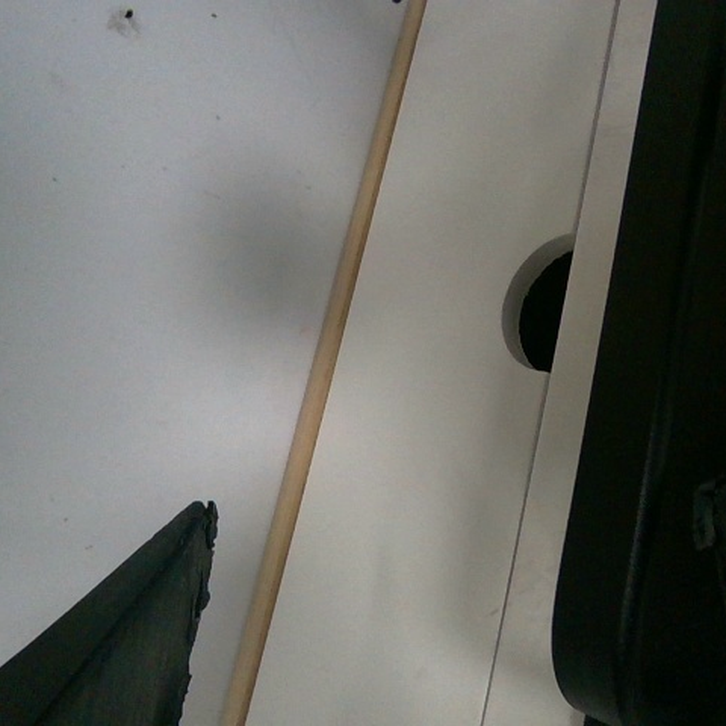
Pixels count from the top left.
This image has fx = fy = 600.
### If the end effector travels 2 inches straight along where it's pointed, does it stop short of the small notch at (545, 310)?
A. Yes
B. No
A

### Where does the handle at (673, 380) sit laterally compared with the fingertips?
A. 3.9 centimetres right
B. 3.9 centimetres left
A

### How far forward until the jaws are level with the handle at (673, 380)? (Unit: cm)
0.9 centimetres.

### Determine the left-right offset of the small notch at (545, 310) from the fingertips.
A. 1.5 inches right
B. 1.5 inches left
A

